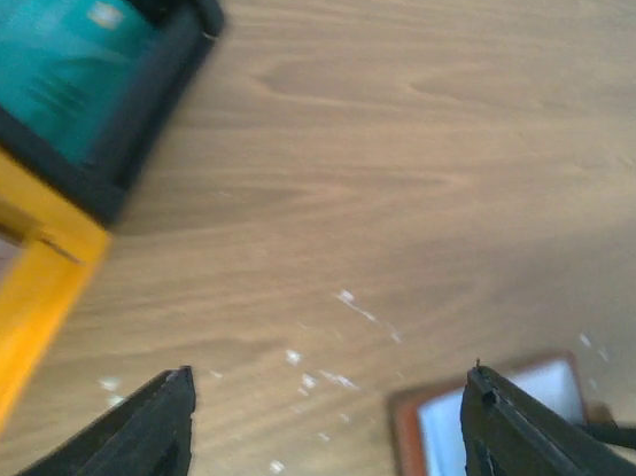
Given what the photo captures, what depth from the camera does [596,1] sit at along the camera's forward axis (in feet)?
1.450

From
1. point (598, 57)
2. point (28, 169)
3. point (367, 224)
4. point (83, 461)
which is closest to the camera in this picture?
point (83, 461)

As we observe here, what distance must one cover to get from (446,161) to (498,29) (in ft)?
0.475

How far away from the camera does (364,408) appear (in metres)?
0.245

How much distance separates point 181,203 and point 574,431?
0.197 metres

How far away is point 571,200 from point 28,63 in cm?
37.2

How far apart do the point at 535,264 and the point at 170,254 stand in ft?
0.837

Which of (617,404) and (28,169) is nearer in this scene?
(28,169)

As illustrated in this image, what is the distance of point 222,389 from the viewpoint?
0.215 metres

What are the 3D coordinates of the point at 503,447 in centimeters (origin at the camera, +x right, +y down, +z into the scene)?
(3.0, 3.3, 7.1)

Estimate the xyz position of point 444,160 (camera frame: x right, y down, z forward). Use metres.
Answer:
(0.087, -0.054, 0.308)

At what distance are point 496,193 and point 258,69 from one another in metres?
0.187

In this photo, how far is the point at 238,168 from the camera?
24.2cm

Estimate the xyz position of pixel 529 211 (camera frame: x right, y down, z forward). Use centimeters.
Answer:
(15.9, -2.0, 33.5)

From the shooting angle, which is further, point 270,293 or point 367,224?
point 367,224

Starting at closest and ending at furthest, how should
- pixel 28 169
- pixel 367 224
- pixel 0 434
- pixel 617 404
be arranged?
pixel 28 169, pixel 0 434, pixel 367 224, pixel 617 404

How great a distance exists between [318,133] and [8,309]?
0.178m

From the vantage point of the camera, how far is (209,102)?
24.2cm

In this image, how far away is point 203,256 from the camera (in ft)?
0.736

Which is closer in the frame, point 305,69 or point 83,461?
point 83,461

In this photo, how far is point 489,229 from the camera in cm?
31.3

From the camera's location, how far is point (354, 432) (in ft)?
0.787

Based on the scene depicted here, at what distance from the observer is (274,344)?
23.1 centimetres
